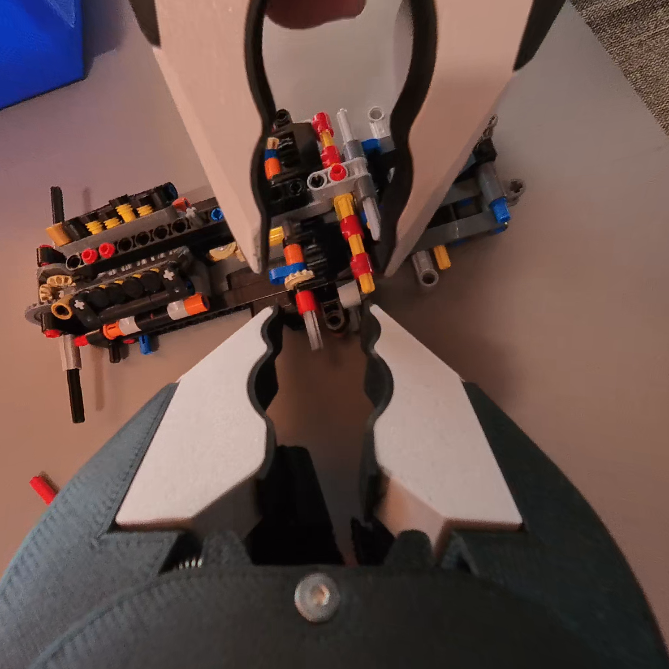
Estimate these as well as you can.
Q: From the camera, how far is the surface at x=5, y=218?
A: 204 mm
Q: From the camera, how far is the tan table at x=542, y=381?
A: 138 mm
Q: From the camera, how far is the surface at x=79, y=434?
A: 162 mm
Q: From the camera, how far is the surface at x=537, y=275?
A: 148 mm
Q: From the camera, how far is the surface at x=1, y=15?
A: 179 mm
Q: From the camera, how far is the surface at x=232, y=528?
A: 67 mm
